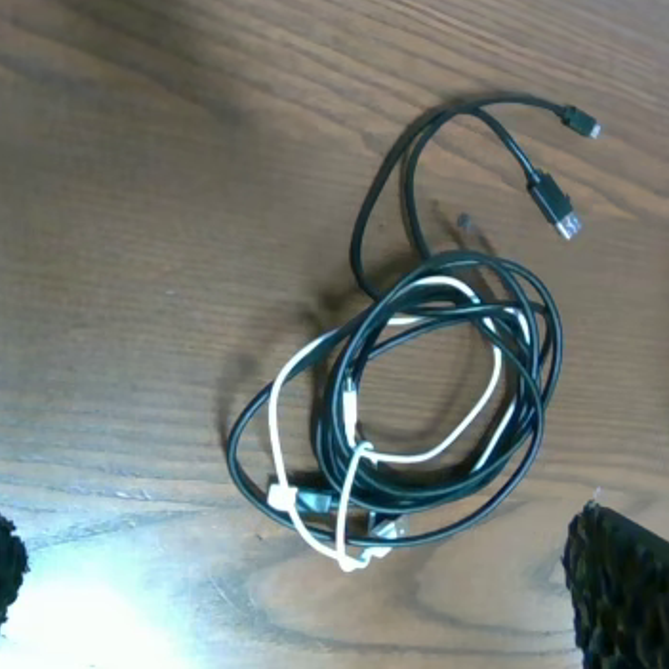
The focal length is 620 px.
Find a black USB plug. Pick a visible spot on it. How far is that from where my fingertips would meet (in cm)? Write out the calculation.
Where the fingertips would meet: pixel (286, 546), depth ≈ 9.5 cm
Black USB plug: pixel (551, 201), depth ≈ 36.5 cm
Forward = object depth - fingertip depth = 36.5 - 9.5 = 27.0 cm
Right of the fingertips ≈ 15.4 cm
Down from the fingertips ≈ -10.8 cm
Straight-line distance = √(forward² + right² + down²) = √(27.0² + 15.4² + (-10.8)²) = 32.9 cm
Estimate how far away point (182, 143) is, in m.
0.285
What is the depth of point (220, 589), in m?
0.285
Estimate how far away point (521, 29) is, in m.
0.369
